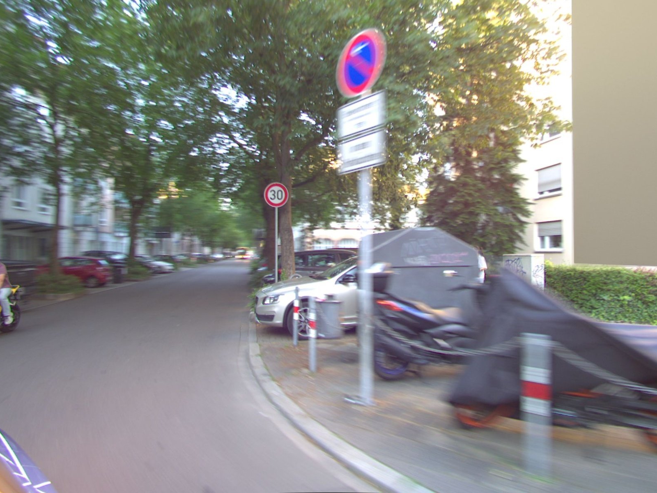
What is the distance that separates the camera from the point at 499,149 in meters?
8.47

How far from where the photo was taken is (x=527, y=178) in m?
18.6

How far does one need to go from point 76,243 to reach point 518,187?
32.3 meters

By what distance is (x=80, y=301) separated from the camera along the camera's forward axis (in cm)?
1526

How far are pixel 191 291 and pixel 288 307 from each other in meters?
12.3

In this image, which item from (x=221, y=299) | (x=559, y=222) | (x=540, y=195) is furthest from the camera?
(x=540, y=195)

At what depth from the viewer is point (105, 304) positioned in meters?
14.0

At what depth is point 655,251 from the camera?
1536 centimetres

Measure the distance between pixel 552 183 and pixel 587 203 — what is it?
8.71 feet

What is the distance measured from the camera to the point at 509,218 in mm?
19345

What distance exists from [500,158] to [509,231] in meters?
11.5

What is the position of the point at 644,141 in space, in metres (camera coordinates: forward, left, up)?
(15.79, -12.29, 3.99)

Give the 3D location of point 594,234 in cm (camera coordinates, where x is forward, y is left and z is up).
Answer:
(1825, -1194, 52)

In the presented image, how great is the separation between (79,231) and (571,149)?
3288cm

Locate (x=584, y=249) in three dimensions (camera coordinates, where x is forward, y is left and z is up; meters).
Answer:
(18.72, -11.80, -0.15)

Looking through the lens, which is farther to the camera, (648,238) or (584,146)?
(584,146)

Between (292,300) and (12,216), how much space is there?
2371 centimetres

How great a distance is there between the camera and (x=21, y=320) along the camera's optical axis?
885 cm

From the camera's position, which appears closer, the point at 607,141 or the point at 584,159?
the point at 607,141

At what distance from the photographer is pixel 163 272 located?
110 ft

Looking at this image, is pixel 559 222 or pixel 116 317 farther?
pixel 559 222

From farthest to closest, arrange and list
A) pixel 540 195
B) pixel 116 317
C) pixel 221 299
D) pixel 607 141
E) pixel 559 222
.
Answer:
pixel 540 195
pixel 559 222
pixel 607 141
pixel 221 299
pixel 116 317

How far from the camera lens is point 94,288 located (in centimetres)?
2007
